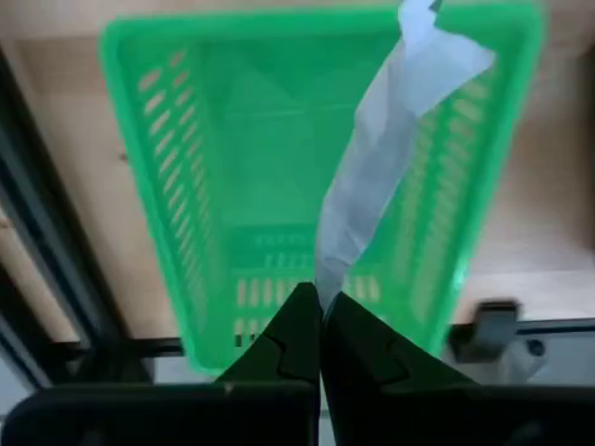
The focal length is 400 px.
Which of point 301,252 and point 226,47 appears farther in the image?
point 301,252

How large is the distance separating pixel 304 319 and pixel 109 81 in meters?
0.077

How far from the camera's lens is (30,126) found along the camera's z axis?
158 millimetres

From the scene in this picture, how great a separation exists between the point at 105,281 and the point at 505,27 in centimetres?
21.3

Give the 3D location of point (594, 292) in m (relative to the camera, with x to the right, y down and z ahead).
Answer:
(0.173, 0.041, 0.241)

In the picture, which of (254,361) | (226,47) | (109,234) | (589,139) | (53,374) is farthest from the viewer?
(53,374)

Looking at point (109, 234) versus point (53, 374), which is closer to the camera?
point (109, 234)

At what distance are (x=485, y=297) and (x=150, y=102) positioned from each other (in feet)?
0.699

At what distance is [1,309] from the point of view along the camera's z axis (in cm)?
20.6

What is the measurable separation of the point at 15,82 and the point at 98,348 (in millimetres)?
153

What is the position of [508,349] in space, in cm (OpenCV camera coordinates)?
(13.9, 8.4, 27.0)

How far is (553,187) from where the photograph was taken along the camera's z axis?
0.195 metres

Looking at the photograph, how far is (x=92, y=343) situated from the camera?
0.746 feet

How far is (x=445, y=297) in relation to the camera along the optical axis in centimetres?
16.0

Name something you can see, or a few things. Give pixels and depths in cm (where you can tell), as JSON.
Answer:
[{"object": "long pale grey-green wrapped strip", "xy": [386, 136]}, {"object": "green slotted plastic tray", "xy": [175, 186], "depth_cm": 14.2}]

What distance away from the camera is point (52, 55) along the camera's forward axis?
147 millimetres

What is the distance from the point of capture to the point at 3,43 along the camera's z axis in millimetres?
143

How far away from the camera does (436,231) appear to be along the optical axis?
15.9 cm
